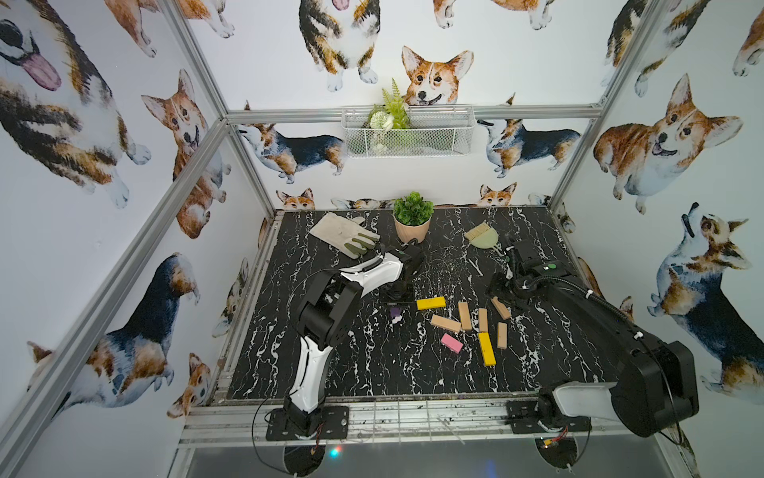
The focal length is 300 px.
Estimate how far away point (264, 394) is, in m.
0.800
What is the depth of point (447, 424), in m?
0.753
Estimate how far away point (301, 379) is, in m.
0.608
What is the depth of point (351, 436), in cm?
74.3
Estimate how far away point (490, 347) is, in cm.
86.9
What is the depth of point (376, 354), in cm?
86.4
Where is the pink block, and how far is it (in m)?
(450, 342), 0.876 m
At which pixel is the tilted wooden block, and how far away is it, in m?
(454, 325), 0.913 m
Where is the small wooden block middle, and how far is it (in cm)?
(482, 313), 93.5 cm
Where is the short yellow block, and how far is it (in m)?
(427, 303), 0.957 m
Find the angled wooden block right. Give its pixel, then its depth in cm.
(504, 312), 93.3 cm
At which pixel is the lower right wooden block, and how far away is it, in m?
(503, 327), 0.908 m
